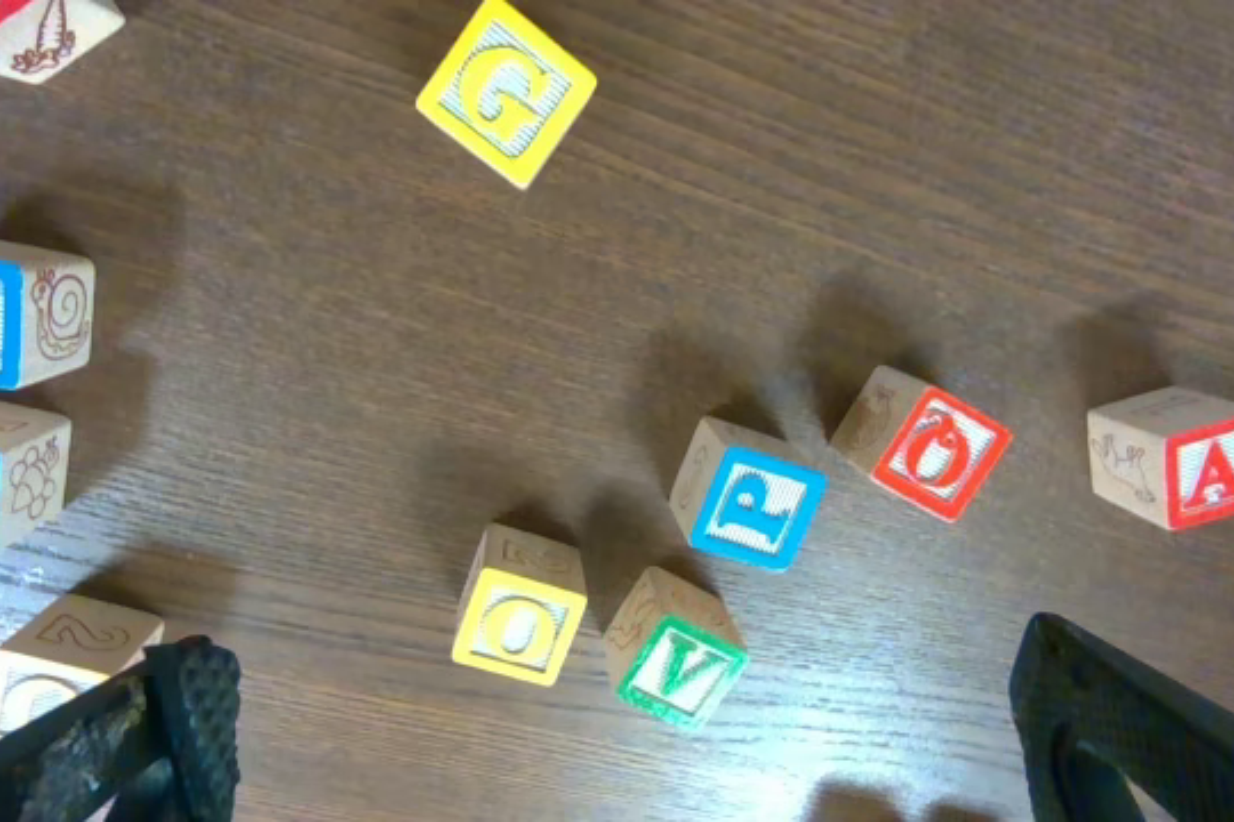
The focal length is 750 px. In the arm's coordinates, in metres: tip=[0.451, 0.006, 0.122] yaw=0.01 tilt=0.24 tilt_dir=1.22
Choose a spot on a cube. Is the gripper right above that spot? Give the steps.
Cube: pixel (506, 92)
Going straight down, the gripper lands at: (561, 427)
Gap right in the picture ~ -0.013 m
Gap up in the picture ~ 0.087 m
Picture right, in the arm's axes = (cos(yaw), sin(yaw)) = (cos(0.01), sin(0.01)) = (1.000, 0.010)
Picture up, in the arm's axes = (-sin(yaw), cos(yaw)) = (-0.010, 1.000)
Move = gap right * picture right + gap up * picture up = -0.013 * (1.000, 0.010) + 0.087 * (-0.010, 1.000) = (-0.014, 0.087) m
Target = tip + move = (0.451, 0.006) + (-0.014, 0.087) = (0.437, 0.093) m
Length of the move = sqrt((-0.014)**2 + 0.087**2) = 0.088 m
Lined up (within 0.02 m)? 0.088 >= 0.02, so no
